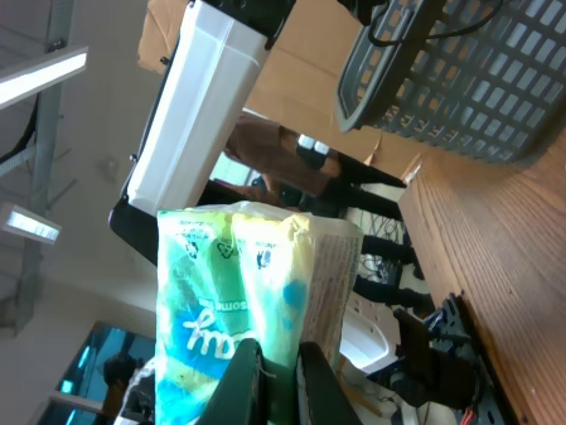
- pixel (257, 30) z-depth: 24.6 cm
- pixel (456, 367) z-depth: 49.2 cm
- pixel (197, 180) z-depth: 32.6 cm
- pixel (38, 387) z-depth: 403.4 cm
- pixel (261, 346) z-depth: 9.1 cm
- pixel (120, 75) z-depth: 337.5 cm
